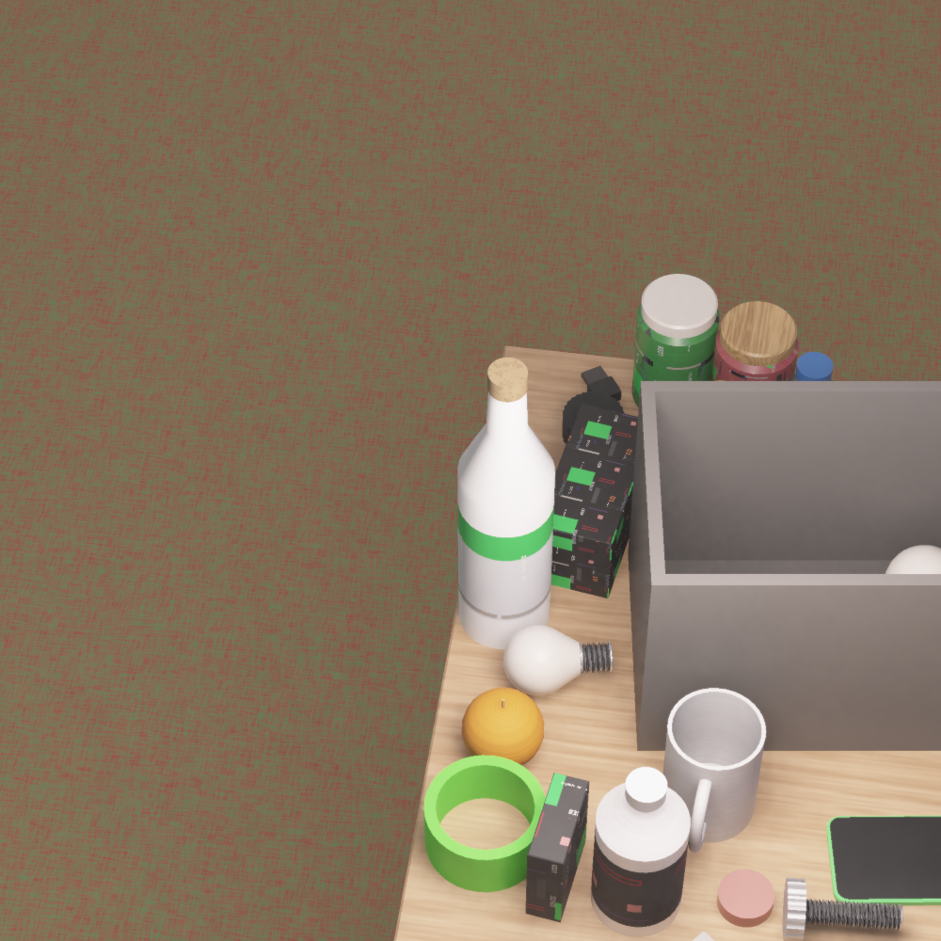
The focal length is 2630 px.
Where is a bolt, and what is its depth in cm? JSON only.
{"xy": [832, 912], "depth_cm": 197.5}
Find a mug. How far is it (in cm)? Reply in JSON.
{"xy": [716, 742], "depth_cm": 206.6}
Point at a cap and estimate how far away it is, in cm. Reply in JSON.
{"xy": [745, 898], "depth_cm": 200.0}
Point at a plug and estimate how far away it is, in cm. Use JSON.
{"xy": [601, 382], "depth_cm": 233.4}
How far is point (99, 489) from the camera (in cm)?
347.8
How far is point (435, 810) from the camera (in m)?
2.01
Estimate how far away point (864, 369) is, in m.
3.61
